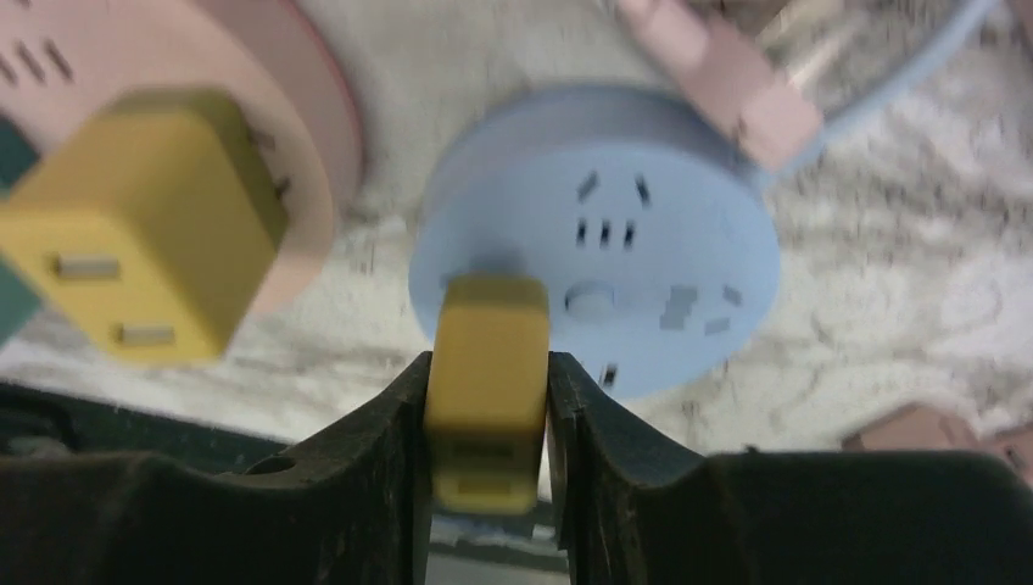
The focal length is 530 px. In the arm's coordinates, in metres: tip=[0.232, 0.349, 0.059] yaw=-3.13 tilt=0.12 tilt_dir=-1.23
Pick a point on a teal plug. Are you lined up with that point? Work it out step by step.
Teal plug: at (20, 301)
Where the gripper would land: (496, 361)
Error right in the picture ≈ -0.106 m
Error up in the picture ≈ 0.034 m
Picture right, in the arm's axes = (cos(yaw), sin(yaw)) = (cos(-3.13), sin(-3.13)) = (-1.000, -0.012)
Picture up, in the arm's axes = (-sin(yaw), cos(yaw)) = (0.012, -1.000)
Move = error right * picture right + error up * picture up = -0.106 * (-1.000, -0.012) + 0.034 * (0.012, -1.000) = (0.106, -0.033) m
New position = tip + move = (0.232, 0.349) + (0.106, -0.033) = (0.338, 0.316) m
Length of the move = sqrt(0.106^2 + (-0.033)^2) = 0.111 m
Lined up (within 0.02 m)? 0.111 >= 0.02, so no
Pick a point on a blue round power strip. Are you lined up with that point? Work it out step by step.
Blue round power strip: at (593, 195)
Where the gripper would land: (496, 361)
Error right in the picture ≈ 0.025 m
Error up in the picture ≈ 0.045 m
Picture right, in the arm's axes = (cos(yaw), sin(yaw)) = (cos(-3.13), sin(-3.13)) = (-1.000, -0.012)
Picture up, in the arm's axes = (-sin(yaw), cos(yaw)) = (0.012, -1.000)
Move = error right * picture right + error up * picture up = 0.025 * (-1.000, -0.012) + 0.045 * (0.012, -1.000) = (-0.024, -0.045) m
New position = tip + move = (0.232, 0.349) + (-0.024, -0.045) = (0.208, 0.304) m
Length of the move = sqrt((-0.024)^2 + (-0.045)^2) = 0.051 m
Lined up (within 0.02 m)? 0.051 >= 0.02, so no
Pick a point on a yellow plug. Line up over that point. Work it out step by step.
Yellow plug: at (145, 218)
Where the gripper would land: (496, 361)
Error right in the picture ≈ -0.054 m
Error up in the picture ≈ 0.066 m
Picture right, in the arm's axes = (cos(yaw), sin(yaw)) = (cos(-3.13), sin(-3.13)) = (-1.000, -0.012)
Picture up, in the arm's axes = (-sin(yaw), cos(yaw)) = (0.012, -1.000)
Move = error right * picture right + error up * picture up = -0.054 * (-1.000, -0.012) + 0.066 * (0.012, -1.000) = (0.055, -0.065) m
New position = tip + move = (0.232, 0.349) + (0.055, -0.065) = (0.287, 0.284) m
Length of the move = sqrt(0.055^2 + (-0.065)^2) = 0.085 m
Lined up before moving (within 0.02 m)? 0.085 >= 0.02, so no
